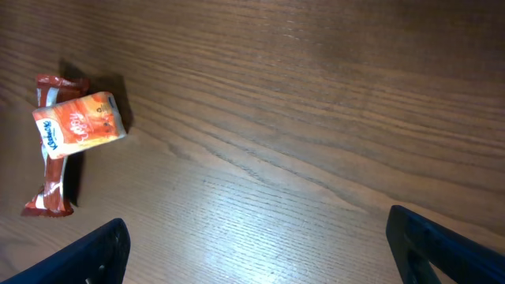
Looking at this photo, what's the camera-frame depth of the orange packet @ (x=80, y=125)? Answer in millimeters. 256 millimeters
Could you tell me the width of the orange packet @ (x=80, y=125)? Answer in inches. 2.0 inches
